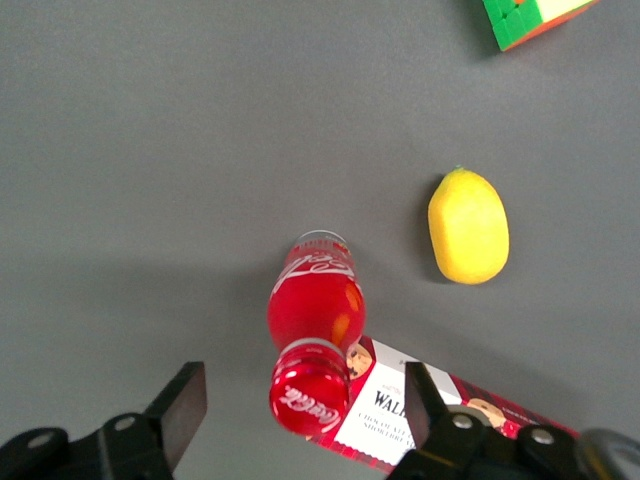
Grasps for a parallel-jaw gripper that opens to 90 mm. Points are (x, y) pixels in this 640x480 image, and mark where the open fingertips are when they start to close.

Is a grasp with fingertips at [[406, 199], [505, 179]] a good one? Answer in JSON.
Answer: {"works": true}

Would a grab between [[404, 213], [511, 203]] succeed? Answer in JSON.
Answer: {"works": true}

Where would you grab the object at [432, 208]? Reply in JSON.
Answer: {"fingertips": [[426, 273], [492, 177]]}

